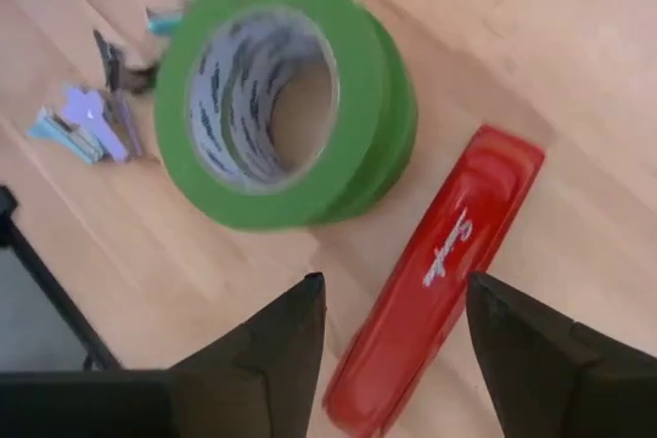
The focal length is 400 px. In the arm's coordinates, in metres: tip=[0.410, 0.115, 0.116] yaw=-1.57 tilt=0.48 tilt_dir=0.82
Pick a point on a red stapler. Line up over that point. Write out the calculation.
Red stapler: at (444, 263)
Going straight down, the gripper lands at: (441, 260)
Offset right in the image ~ 0.002 m
Offset up in the image ~ -0.001 m
Image right, in the arm's axes = (cos(yaw), sin(yaw)) = (cos(-1.57), sin(-1.57)) = (0.001, -1.000)
Image up, in the arm's axes = (-sin(yaw), cos(yaw)) = (1.000, 0.001)
Move = offset right * image right + offset up * image up = 0.002 * (0.001, -1.000) + (-0.001) * (1.000, 0.001) = (-0.001, -0.002) m
New position = tip + move = (0.410, 0.115) + (-0.001, -0.002) = (0.409, 0.113) m
Distance to move = sqrt((-0.001)**2 + (-0.002)**2) = 0.002 m
Lined up before the move (within 0.02 m)? 0.002 < 0.02, so yes
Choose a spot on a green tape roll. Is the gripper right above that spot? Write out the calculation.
Green tape roll: at (280, 116)
Going straight down, the gripper lands at: (441, 260)
Offset right in the image ~ -0.114 m
Offset up in the image ~ 0.082 m
Image right, in the arm's axes = (cos(yaw), sin(yaw)) = (cos(-1.57), sin(-1.57)) = (0.001, -1.000)
Image up, in the arm's axes = (-sin(yaw), cos(yaw)) = (1.000, 0.001)
Move = offset right * image right + offset up * image up = -0.114 * (0.001, -1.000) + 0.082 * (1.000, 0.001) = (0.082, 0.114) m
New position = tip + move = (0.410, 0.115) + (0.082, 0.114) = (0.492, 0.229) m
Distance to move = sqrt(0.082**2 + 0.114**2) = 0.140 m
Lined up (within 0.02 m)? 0.140 >= 0.02, so no
